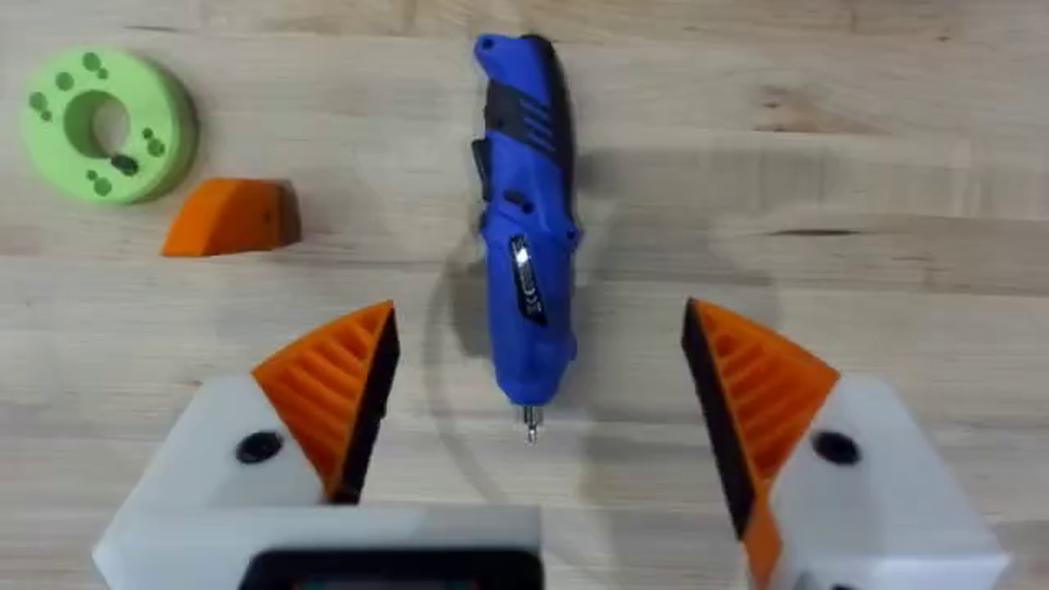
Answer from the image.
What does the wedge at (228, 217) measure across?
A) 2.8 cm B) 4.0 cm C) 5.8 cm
B
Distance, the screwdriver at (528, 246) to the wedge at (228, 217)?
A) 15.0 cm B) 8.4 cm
A
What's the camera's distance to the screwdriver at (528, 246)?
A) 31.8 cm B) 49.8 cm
A
